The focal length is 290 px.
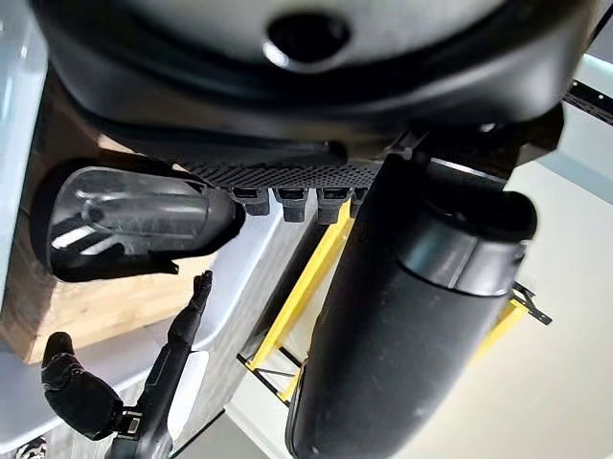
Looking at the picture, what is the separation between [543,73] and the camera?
0.04 metres

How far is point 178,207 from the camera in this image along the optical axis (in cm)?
40.0

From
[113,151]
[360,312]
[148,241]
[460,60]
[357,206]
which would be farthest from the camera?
[148,241]

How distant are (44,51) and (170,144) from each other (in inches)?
6.80

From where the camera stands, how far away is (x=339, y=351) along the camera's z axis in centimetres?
6.6

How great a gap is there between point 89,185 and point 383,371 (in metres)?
0.35

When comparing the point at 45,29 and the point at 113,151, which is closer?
the point at 45,29

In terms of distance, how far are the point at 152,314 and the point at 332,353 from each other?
566mm

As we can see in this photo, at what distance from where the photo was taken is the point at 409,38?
0.129 ft

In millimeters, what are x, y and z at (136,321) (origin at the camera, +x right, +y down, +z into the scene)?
(-322, 142, 507)

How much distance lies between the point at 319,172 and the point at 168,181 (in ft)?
1.13

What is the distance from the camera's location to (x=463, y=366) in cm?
6.3

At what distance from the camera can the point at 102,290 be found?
1.312 feet

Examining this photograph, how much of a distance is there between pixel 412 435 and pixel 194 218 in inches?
16.75

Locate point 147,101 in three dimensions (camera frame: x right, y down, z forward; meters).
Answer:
(-0.029, -0.023, 0.049)

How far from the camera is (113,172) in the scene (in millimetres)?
301

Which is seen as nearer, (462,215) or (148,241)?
(462,215)

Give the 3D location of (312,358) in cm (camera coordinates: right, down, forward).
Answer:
(-0.2, 3.1, 7.5)

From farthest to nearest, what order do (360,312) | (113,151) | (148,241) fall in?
(148,241), (113,151), (360,312)

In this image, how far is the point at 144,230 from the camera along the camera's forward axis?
371 millimetres

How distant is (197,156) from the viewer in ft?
0.20

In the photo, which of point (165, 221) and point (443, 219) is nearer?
point (443, 219)

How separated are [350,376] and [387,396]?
0.39 inches
